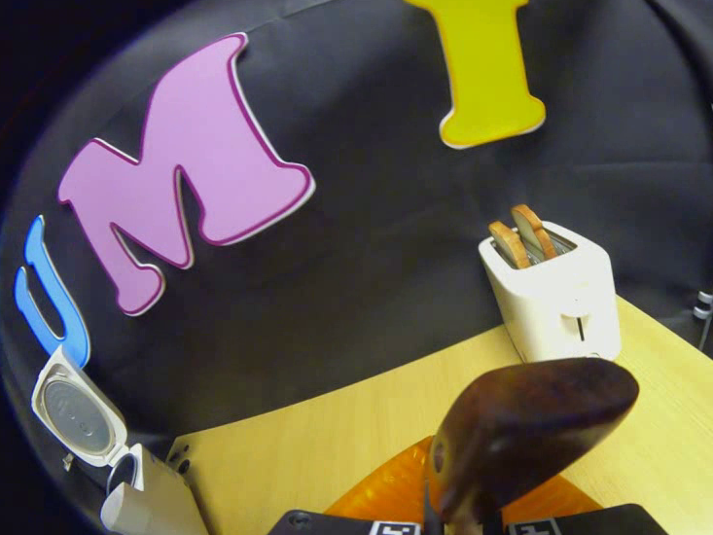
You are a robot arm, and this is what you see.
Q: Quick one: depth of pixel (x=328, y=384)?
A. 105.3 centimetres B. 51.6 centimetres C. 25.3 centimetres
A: B.
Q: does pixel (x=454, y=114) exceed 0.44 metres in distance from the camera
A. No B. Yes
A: A.
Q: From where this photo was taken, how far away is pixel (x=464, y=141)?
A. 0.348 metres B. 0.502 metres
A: A.
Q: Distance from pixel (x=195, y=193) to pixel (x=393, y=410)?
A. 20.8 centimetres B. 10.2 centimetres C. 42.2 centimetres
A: C.
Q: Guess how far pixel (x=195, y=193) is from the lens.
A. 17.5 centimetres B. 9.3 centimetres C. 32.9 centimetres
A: C.
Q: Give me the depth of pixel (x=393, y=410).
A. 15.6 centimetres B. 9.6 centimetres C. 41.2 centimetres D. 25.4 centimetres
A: C.
